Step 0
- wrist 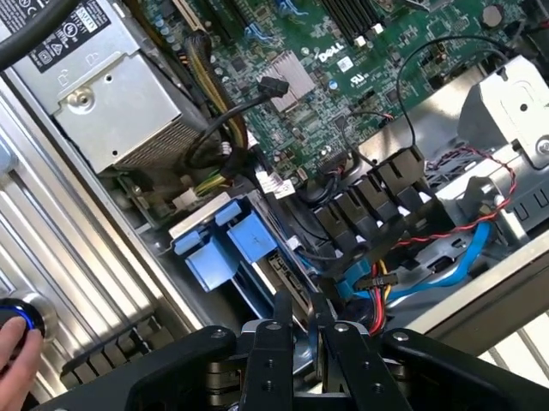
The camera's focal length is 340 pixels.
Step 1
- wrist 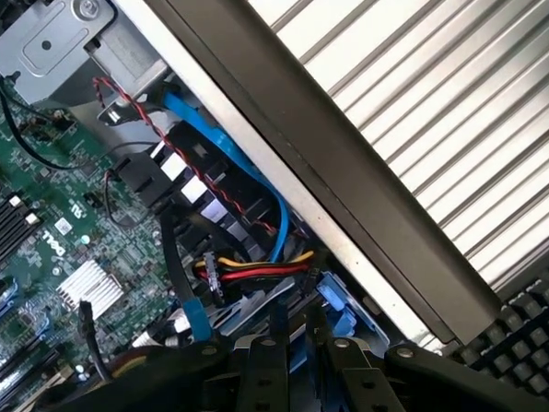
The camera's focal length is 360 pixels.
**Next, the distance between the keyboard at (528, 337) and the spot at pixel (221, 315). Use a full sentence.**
The distance separating the keyboard at (528, 337) and the spot at pixel (221, 315) is roughly 27.1 cm.

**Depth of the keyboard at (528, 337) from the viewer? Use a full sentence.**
The camera's distance to the keyboard at (528, 337) comes out to 31.7 cm.

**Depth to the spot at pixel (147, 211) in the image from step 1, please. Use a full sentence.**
Measured from the camera, the spot at pixel (147, 211) in the image from step 1 is 32.8 cm away.

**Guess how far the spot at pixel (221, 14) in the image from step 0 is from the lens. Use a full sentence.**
The distance between the lens and the spot at pixel (221, 14) in the image from step 0 is 33.1 cm.

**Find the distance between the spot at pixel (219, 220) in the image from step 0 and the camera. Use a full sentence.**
In camera coordinates, the spot at pixel (219, 220) in the image from step 0 has a depth of 20.6 cm.

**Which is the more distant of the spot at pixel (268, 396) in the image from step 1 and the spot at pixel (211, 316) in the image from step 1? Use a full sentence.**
Comparing how far the spot at pixel (268, 396) in the image from step 1 and the spot at pixel (211, 316) in the image from step 1 are from the camera, the farther is the spot at pixel (211, 316) in the image from step 1.

